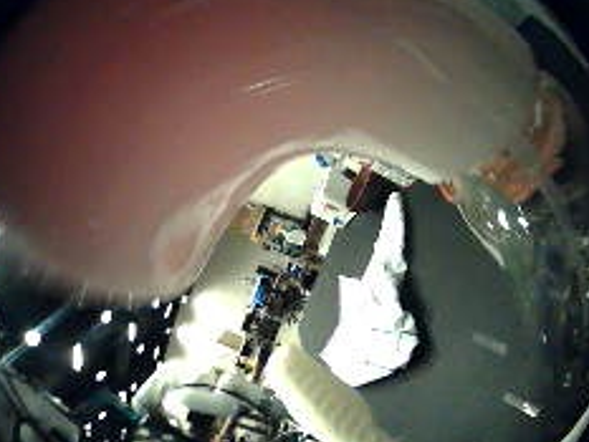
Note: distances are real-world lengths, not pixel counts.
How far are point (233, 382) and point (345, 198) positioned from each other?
82.6 cm

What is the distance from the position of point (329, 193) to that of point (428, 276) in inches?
22.91

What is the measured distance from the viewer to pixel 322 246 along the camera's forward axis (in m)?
1.56

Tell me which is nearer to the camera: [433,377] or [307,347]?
[433,377]

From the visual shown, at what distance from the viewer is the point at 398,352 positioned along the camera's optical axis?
0.20m

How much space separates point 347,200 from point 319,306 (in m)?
0.43

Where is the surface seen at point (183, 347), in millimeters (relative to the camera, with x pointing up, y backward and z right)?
(-3820, -4602, -3433)

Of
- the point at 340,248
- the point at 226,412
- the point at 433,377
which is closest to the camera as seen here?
the point at 433,377

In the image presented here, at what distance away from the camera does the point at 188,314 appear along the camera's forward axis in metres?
4.95

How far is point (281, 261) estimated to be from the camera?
5389 mm

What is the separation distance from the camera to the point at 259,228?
2637mm

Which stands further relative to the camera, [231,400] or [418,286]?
[231,400]

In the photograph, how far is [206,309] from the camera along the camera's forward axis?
5021mm

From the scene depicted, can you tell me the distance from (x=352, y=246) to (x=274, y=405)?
0.64m

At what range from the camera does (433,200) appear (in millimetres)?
339

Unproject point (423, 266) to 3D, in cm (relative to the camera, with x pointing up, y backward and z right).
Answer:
(-7.5, -29.6, 22.8)

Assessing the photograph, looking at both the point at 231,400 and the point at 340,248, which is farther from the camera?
the point at 340,248

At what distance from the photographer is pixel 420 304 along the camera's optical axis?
0.26m

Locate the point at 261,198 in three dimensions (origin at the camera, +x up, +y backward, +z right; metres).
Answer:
(0.273, -2.260, -0.385)

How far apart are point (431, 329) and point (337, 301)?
1.295 feet

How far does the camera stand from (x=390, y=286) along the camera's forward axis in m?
0.29

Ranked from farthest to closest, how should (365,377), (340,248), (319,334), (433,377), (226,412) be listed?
(340,248) → (319,334) → (226,412) → (365,377) → (433,377)

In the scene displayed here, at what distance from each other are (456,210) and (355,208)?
1.110 feet
